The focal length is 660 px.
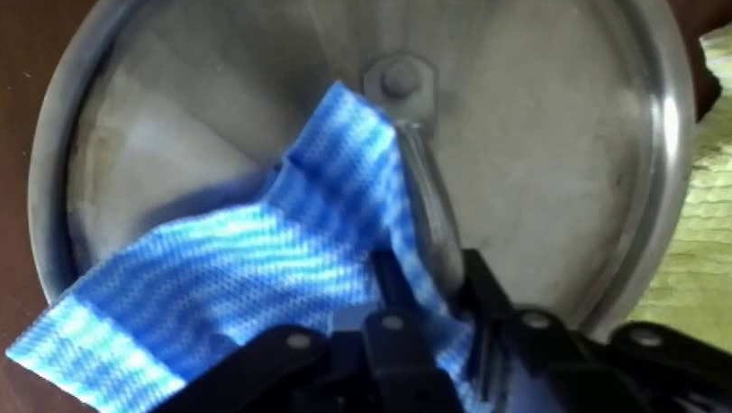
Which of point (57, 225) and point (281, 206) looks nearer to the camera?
point (281, 206)

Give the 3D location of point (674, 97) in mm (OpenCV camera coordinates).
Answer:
(97, -34, 219)

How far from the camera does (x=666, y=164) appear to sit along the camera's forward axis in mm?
226

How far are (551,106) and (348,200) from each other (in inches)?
3.35

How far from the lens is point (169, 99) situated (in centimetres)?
20.0

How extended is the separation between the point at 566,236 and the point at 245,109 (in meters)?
0.119

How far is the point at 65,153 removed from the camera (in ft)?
0.650

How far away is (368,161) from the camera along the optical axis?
6.88 inches

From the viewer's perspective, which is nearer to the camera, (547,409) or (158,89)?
(547,409)

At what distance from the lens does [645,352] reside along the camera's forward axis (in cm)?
12.1

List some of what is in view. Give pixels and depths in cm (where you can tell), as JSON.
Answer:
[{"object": "lid", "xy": [538, 117], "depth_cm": 22.4}, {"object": "blue cloth", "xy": [231, 269]}]

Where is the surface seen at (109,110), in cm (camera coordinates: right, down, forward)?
(-7.9, -3.0, 19.8)

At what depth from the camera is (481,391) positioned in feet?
0.470

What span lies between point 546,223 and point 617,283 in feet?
0.107

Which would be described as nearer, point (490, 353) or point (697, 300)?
point (490, 353)

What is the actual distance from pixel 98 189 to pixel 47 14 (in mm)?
104

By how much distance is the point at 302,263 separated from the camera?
0.177 metres

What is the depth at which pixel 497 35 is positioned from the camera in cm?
21.3
